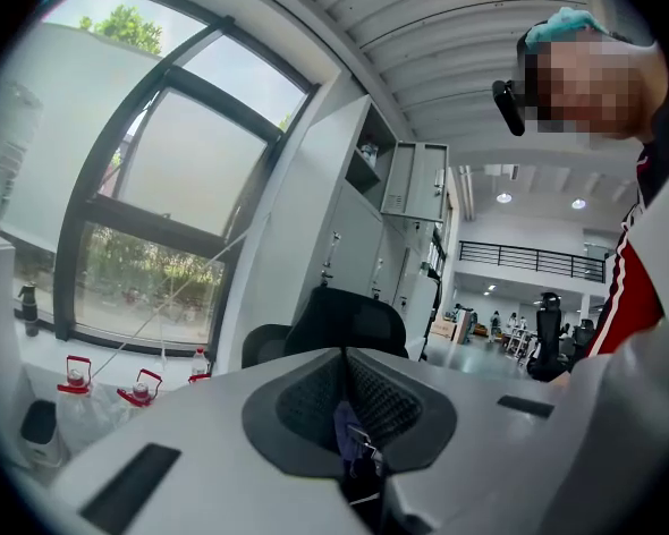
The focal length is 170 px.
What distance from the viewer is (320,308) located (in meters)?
0.417

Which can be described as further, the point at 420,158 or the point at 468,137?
the point at 468,137

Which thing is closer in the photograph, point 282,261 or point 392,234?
point 282,261

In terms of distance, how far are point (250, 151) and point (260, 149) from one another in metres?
0.078

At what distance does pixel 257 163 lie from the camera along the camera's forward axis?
1.028 m

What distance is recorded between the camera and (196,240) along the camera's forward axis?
81.0 cm

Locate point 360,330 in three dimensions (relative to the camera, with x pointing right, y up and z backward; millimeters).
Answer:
(73, -183, -477)

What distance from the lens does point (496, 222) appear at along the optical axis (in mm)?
4734

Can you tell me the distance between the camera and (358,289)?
65.2cm

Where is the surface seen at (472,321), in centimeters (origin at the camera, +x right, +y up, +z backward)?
(412.7, -165.2, -416.6)

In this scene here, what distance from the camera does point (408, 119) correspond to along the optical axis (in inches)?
57.89

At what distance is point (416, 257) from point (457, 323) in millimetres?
4505

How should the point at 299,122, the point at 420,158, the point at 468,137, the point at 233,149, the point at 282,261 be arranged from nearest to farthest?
the point at 282,261, the point at 420,158, the point at 233,149, the point at 299,122, the point at 468,137

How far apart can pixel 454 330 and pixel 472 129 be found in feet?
15.578

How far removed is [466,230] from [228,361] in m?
7.571

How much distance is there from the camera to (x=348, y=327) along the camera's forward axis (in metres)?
0.464

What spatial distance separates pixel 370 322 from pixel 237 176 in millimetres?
1185

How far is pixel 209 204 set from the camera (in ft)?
3.007

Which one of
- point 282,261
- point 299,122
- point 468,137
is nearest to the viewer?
point 282,261

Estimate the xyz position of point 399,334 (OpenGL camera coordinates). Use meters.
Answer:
(0.203, -0.214, -0.497)

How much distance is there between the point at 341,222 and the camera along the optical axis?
0.542 m

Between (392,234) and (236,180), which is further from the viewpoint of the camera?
(236,180)

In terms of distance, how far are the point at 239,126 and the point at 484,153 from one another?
2.222 m
